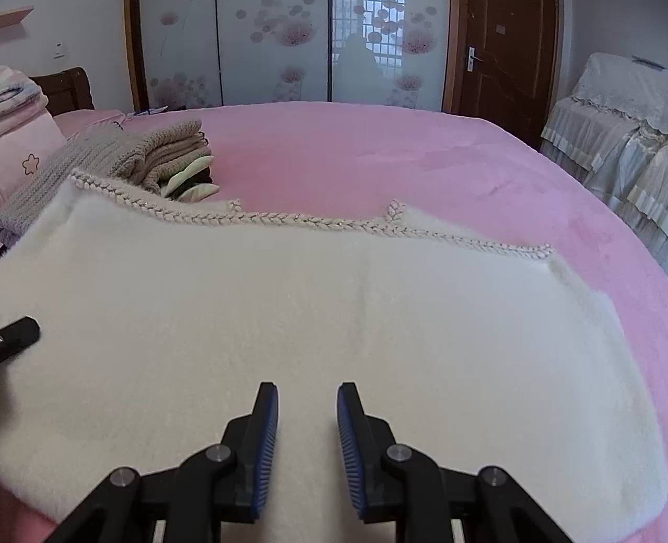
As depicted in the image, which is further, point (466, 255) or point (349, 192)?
point (349, 192)

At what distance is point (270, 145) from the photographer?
64.7cm

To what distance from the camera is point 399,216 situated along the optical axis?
0.327m

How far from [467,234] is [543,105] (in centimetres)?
286.9

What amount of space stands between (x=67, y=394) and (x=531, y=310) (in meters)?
0.341

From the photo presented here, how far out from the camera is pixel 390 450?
0.076 metres

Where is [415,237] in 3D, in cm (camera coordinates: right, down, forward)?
(7.3, -3.1, 27.8)

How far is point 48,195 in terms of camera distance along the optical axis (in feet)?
0.977

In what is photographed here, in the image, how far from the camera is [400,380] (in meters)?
0.165

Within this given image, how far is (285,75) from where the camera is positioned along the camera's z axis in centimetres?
172.9

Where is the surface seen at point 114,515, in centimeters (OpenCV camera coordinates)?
(-4.9, 5.4, 4.3)

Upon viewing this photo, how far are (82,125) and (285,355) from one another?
4.757 ft

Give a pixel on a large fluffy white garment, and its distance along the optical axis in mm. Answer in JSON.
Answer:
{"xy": [306, 314], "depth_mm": 193}

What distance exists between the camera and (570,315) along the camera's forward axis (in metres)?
0.229

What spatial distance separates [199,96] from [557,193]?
214.9cm

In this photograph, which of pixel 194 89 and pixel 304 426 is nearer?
pixel 304 426

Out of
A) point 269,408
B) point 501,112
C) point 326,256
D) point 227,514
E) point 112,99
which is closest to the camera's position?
point 227,514

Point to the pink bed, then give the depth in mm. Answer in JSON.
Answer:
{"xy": [410, 158], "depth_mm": 598}

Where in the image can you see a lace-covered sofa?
(645, 158)

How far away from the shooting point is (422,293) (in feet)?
0.726
